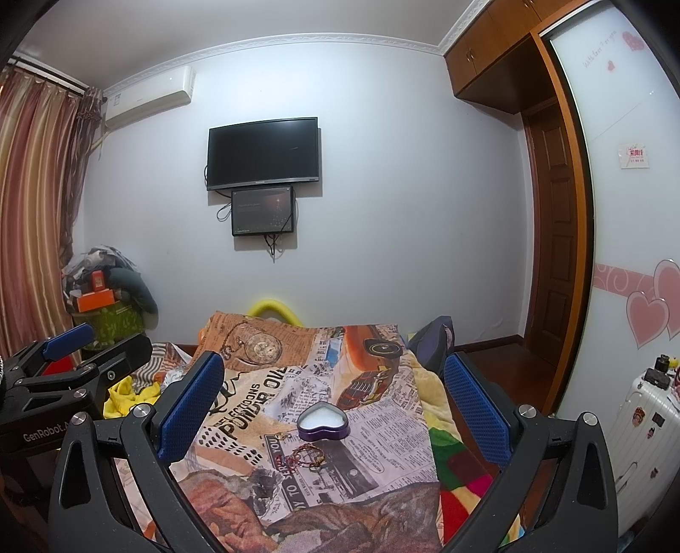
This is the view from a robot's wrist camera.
Question: I want to know how far the newspaper-print blanket at column 383, row 426 is from the camera. Measure in meters. Digits only.
Answer: 0.47

Question: I want to know how far the jewelry at column 307, row 457 is from the camera. Measure in meters. Digits only.
Answer: 0.39

Question: I want to know how far the door at column 553, row 238 is from the camera. Measure in meters. Digits only.
Answer: 1.43

Question: I want to know how far the surface at column 367, row 80 is from the camera. Measure in meters. Digits only.
Answer: 1.46

Question: I want to know how far the surface at column 281, row 276 is from the camera. Measure in meters. Digits only.
Answer: 1.68

Question: I want to know how far the surface at column 255, row 169 is from the camera. Measure in meters. Digits only.
Answer: 1.48

Question: In this picture, how far from the camera is the surface at column 202, row 229? Measure in meters. Digits only.
Answer: 1.59

